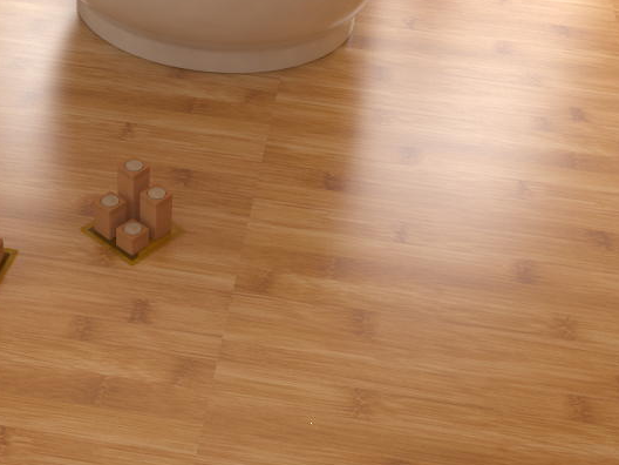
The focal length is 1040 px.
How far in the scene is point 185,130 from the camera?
2203 millimetres

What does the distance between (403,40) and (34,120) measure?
0.95 meters

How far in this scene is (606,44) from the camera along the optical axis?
2.69 m

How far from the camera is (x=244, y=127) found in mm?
2236

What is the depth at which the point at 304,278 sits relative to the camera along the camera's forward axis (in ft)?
6.22

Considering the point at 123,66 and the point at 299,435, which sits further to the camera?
the point at 123,66

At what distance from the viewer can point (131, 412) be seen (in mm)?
1616

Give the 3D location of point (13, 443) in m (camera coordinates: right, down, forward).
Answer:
(-0.45, 0.32, 1.54)

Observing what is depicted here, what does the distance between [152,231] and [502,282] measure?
2.14 ft

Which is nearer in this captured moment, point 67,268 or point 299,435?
point 299,435

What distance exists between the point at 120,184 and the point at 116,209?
0.06m

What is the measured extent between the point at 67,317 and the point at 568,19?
1647mm

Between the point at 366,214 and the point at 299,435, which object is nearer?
the point at 299,435

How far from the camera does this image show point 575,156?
2.29 meters

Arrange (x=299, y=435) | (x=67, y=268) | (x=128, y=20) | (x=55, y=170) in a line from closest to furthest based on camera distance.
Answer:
(x=299, y=435)
(x=67, y=268)
(x=55, y=170)
(x=128, y=20)

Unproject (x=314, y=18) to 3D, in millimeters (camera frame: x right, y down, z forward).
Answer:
(11, -463, 2252)

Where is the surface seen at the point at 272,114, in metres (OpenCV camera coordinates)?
(-0.08, -0.26, 2.29)

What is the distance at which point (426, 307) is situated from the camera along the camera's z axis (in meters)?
1.88

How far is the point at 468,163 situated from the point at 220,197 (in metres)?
0.55

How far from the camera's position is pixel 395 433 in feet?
5.42

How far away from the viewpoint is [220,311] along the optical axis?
181cm

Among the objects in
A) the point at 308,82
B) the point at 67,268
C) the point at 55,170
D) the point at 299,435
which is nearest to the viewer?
the point at 299,435

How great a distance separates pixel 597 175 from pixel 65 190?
111 cm
